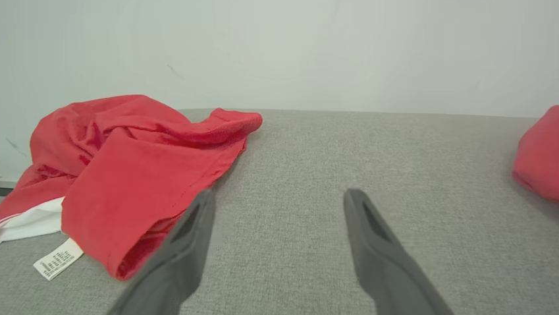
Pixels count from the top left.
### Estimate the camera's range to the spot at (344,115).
0.455m or so.

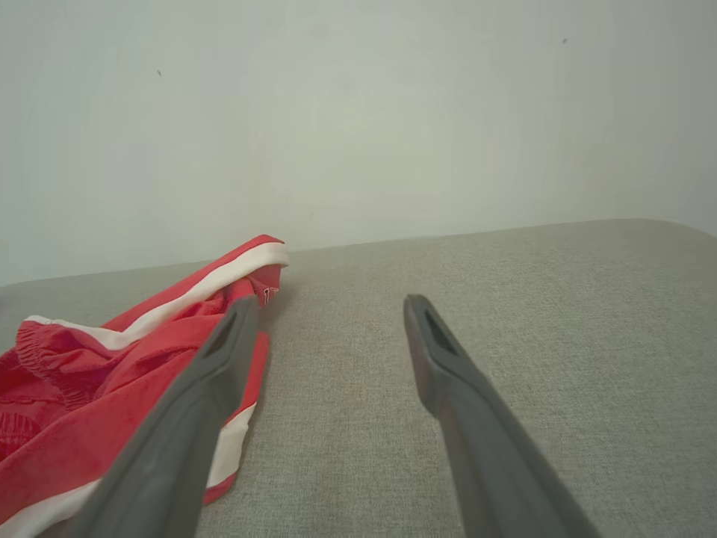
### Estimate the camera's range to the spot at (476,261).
0.383m or so.

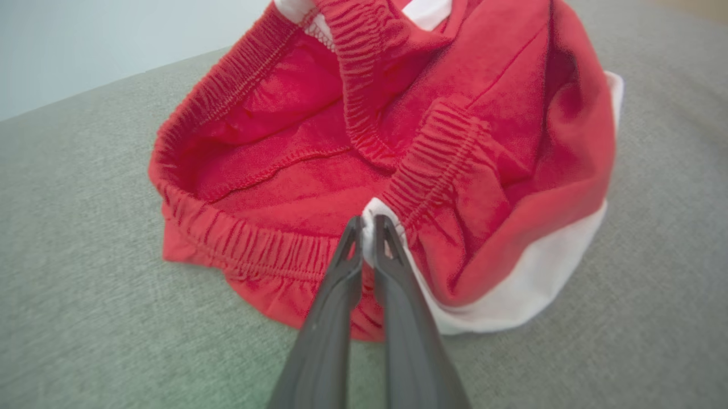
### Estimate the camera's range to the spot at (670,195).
0.148m or so.

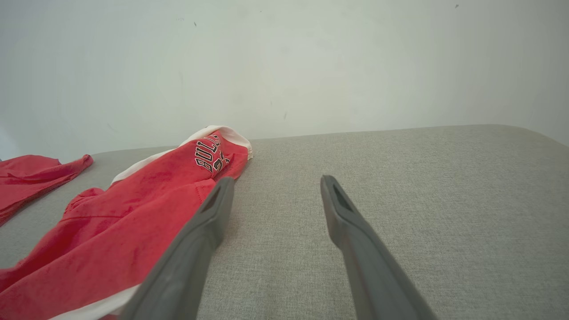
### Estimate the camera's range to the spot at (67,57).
0.615m or so.

